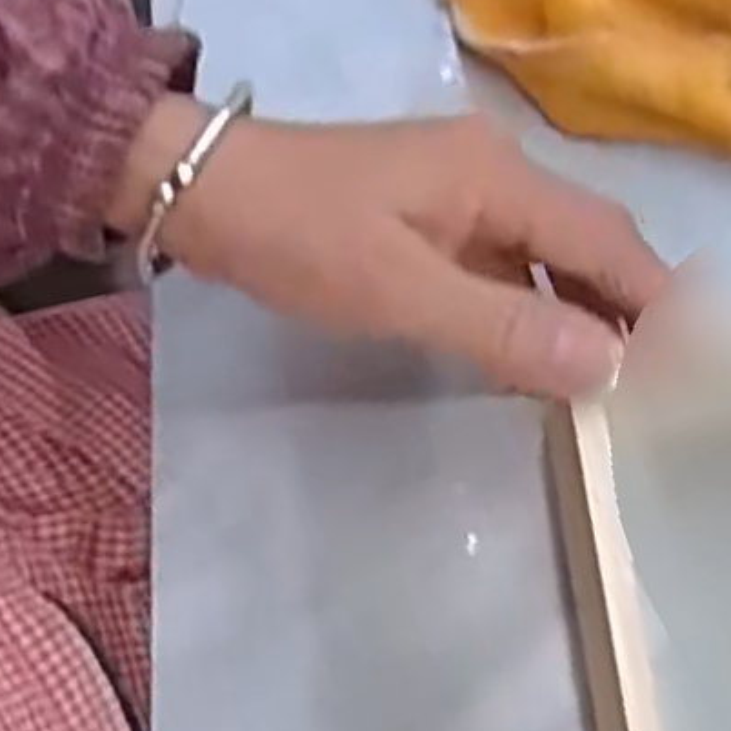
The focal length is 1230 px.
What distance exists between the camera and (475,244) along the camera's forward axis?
0.305m

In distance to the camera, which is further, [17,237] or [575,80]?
[575,80]

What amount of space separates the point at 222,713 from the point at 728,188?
22.2 cm

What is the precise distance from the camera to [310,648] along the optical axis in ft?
1.122

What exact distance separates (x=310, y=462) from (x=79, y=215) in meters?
0.100

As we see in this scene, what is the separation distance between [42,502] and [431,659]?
0.131 meters

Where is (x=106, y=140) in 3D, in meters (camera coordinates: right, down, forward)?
(-0.061, -0.053, 0.292)

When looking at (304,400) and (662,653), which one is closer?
(662,653)

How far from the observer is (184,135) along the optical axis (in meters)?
0.296

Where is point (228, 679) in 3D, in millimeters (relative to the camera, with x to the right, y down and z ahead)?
(-38, 86, 340)

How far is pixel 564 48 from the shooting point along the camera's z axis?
0.371 metres

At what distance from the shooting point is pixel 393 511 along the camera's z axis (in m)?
0.351

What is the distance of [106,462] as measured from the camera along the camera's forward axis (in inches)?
15.83

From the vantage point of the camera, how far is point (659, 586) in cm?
32.2

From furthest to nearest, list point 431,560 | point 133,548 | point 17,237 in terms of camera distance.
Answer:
point 133,548
point 431,560
point 17,237

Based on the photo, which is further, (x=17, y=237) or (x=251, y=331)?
(x=251, y=331)

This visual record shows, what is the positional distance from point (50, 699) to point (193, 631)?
0.136 feet

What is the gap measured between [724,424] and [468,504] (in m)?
0.076

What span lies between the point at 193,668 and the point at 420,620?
0.064 meters

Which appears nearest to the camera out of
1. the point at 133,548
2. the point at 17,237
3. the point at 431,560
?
the point at 17,237

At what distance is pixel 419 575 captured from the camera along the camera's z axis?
346 millimetres

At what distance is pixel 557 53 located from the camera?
37.3cm

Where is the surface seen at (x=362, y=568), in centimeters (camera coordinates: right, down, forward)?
(-0.1, 5.7, 34.7)
